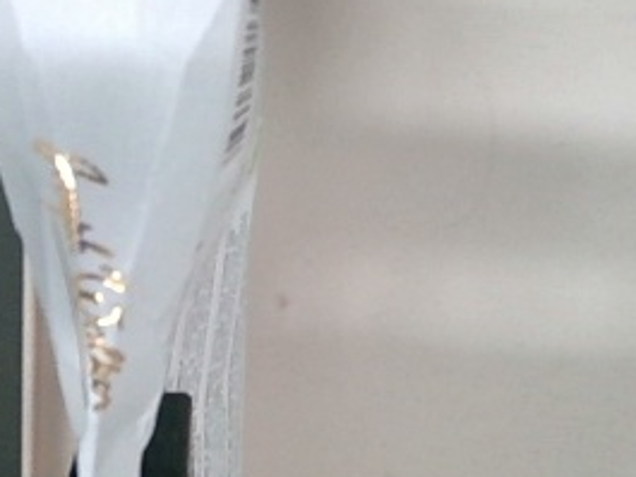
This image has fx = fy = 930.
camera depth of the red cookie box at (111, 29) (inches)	4.2
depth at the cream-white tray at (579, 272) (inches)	10.7
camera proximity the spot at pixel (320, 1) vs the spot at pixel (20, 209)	spot at pixel (20, 209)
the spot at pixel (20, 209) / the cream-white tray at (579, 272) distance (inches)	7.6
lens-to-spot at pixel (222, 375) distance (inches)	8.4
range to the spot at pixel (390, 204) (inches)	10.2
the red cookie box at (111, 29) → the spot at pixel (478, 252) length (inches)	6.9
